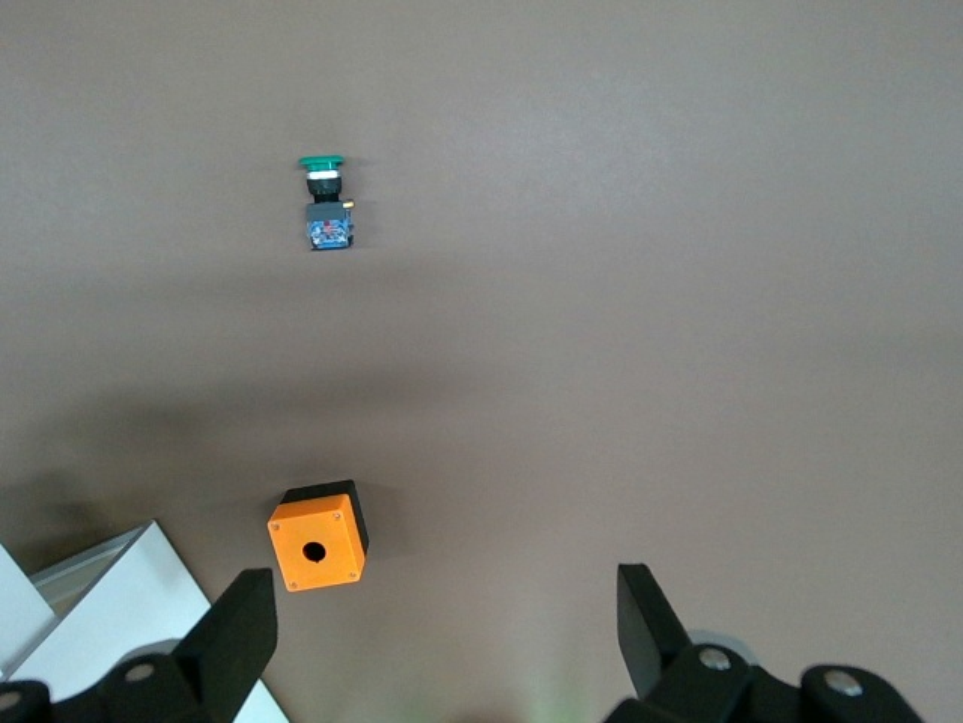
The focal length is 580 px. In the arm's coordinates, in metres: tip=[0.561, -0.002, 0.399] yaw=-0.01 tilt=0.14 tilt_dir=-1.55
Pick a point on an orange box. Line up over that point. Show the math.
Orange box: pixel (316, 527)
Going straight down, the gripper lands at: (467, 319)
Offset right in the picture ≈ -0.143 m
Offset up in the picture ≈ -0.183 m
Picture right, in the arm's axes = (cos(yaw), sin(yaw)) = (cos(-0.01), sin(-0.01)) = (1.000, -0.010)
Picture up, in the arm's axes = (-sin(yaw), cos(yaw)) = (0.010, 1.000)
Move = offset right · picture right + offset up · picture up = -0.143 · (1.000, -0.010) + (-0.183) · (0.010, 1.000) = (-0.145, -0.182) m
Goal = tip + move = (0.561, -0.002) + (-0.145, -0.182) = (0.416, -0.184) m
Length of the move = √((-0.145)² + (-0.182)²) = 0.233 m
Already lined up (within 0.02 m)? 0.233 ≥ 0.02, so no
